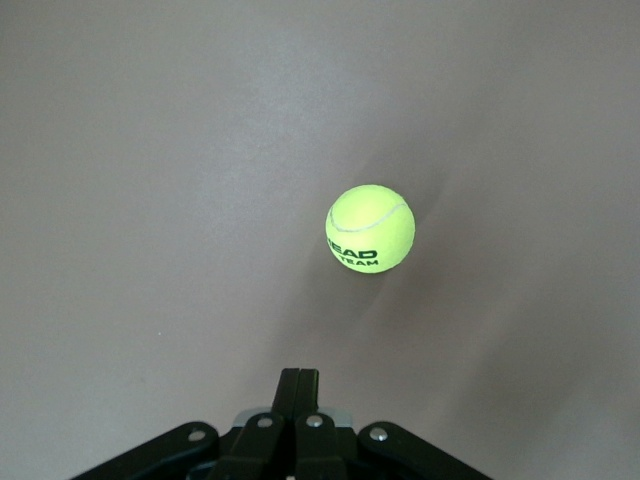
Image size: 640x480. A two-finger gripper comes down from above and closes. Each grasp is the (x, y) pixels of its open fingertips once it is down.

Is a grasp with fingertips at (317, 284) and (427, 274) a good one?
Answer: No

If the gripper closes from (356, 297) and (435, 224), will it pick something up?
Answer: No

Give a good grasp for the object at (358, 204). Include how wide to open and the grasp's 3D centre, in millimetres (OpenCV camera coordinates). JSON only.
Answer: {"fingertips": [[334, 273], [403, 181]], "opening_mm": 86, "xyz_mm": [34, -12, 292]}

